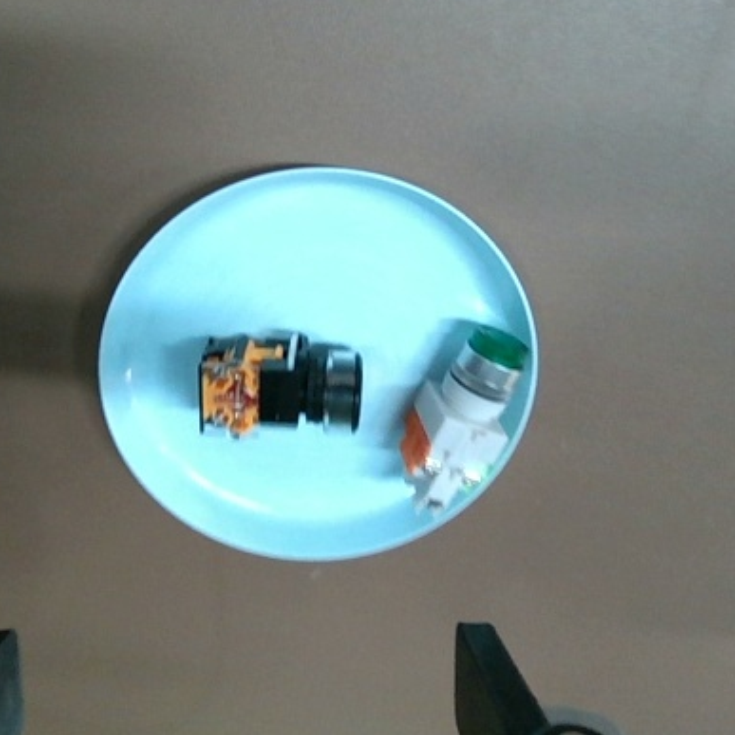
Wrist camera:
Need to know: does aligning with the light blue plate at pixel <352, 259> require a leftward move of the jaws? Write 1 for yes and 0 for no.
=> 0
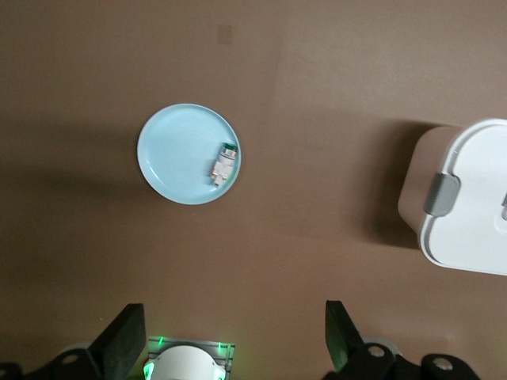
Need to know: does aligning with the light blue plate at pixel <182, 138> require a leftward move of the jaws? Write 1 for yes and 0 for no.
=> 1
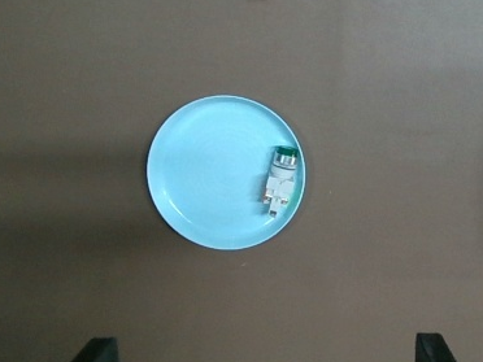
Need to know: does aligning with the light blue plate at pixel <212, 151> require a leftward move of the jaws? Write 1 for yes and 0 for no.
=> 1
